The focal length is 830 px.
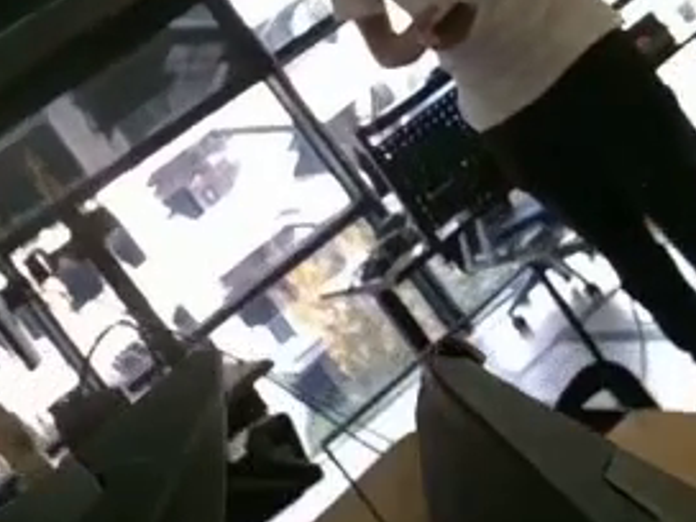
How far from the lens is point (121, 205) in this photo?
3.85m

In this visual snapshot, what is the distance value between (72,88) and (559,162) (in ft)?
8.41

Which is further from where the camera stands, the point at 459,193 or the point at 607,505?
the point at 459,193

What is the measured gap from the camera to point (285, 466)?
0.64 meters

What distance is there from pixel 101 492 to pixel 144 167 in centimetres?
395.8

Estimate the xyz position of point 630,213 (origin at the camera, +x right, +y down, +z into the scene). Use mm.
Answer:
(652, -112, 2032)

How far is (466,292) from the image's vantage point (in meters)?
3.66

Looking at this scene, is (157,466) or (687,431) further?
(687,431)

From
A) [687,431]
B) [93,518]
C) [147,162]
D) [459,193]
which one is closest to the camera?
[93,518]

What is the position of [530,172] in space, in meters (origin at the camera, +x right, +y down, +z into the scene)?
(0.421, -0.208, 2.011)

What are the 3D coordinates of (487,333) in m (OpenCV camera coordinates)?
(0.582, 0.311, 3.667)

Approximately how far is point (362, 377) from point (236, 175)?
1135 mm

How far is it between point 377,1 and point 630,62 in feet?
1.87

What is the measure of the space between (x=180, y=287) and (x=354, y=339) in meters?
0.86

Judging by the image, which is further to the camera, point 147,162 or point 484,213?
point 147,162

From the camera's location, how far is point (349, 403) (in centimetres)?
392.2

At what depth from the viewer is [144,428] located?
79 mm

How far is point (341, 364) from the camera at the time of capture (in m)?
3.91

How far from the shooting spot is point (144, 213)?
12.777 ft

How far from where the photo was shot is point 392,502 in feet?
2.39

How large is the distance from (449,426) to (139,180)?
155.08 inches

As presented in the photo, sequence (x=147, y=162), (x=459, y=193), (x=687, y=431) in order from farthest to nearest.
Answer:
(x=147, y=162), (x=459, y=193), (x=687, y=431)

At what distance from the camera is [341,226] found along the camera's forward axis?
13.443 feet
